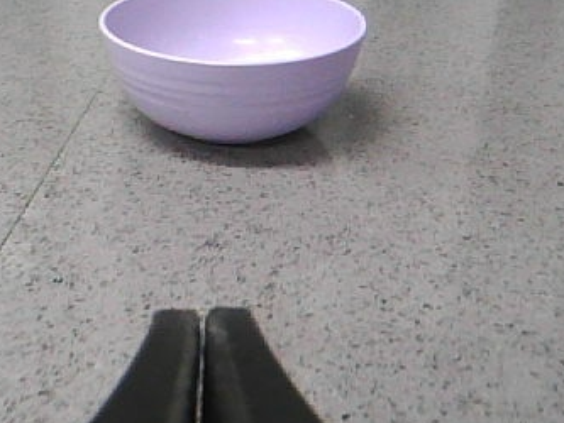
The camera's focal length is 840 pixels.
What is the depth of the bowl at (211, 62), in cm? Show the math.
True size ~ 11.2 cm
Opposite edges: (114, 62), (354, 62)
Size in the image = 354 - 114 = 240 px
Distance from the camera = focal length * true size / size in the image = 840 * 11.2 / 240 = 39.2 cm
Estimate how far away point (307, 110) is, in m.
0.391
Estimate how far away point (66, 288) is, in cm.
31.0
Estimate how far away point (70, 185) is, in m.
0.381
